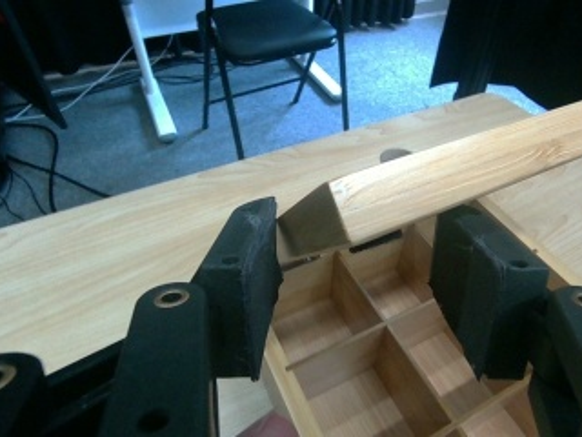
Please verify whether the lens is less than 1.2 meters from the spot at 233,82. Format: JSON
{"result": false}
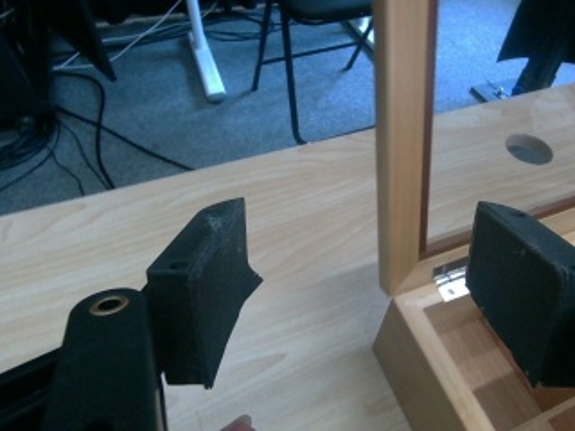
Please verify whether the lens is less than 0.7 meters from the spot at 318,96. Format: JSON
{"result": false}
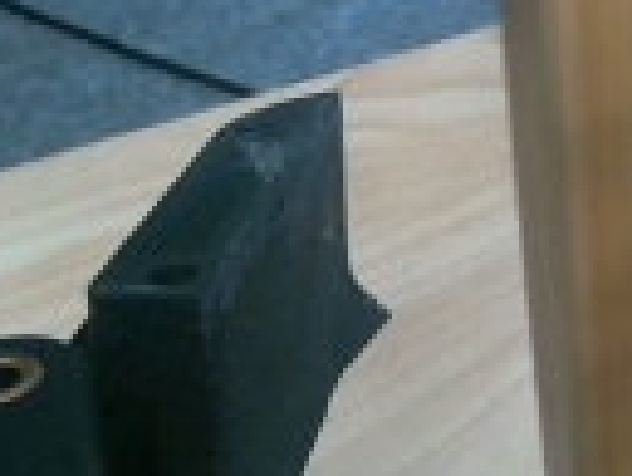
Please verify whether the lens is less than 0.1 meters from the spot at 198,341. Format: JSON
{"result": true}
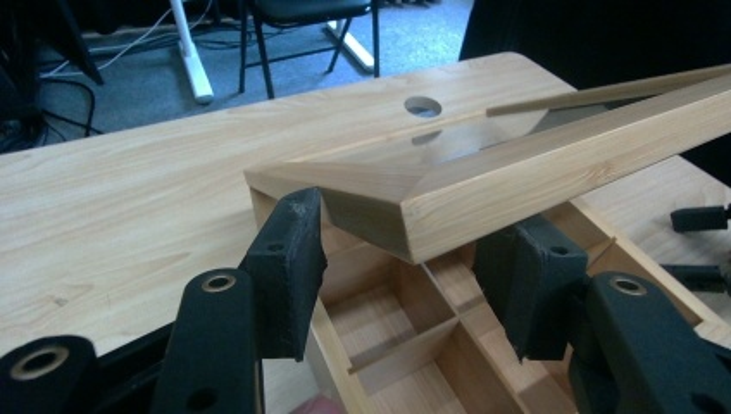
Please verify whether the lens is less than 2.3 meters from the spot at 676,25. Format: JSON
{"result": true}
